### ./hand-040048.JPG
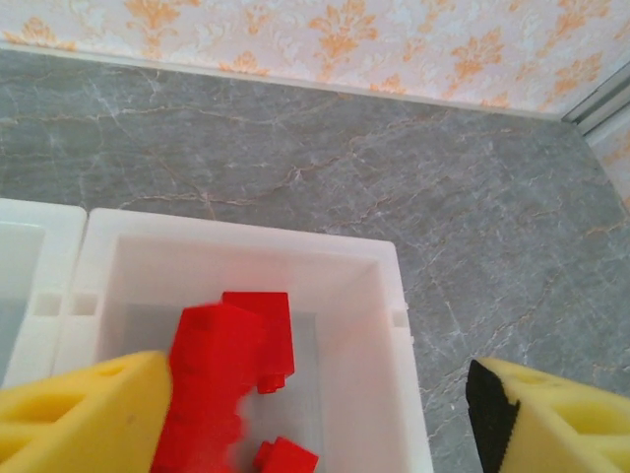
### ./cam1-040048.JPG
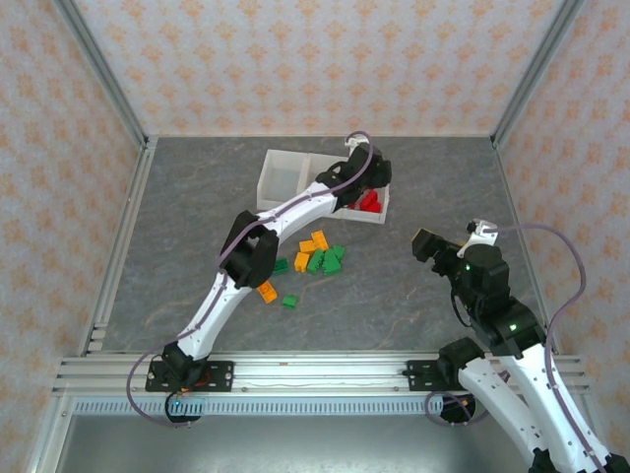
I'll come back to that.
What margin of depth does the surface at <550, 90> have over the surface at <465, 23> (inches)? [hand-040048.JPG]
4.1 inches
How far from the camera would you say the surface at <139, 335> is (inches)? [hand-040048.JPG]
7.3 inches
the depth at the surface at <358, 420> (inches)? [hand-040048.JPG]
6.4 inches
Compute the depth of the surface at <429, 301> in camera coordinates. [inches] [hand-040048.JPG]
10.2 inches
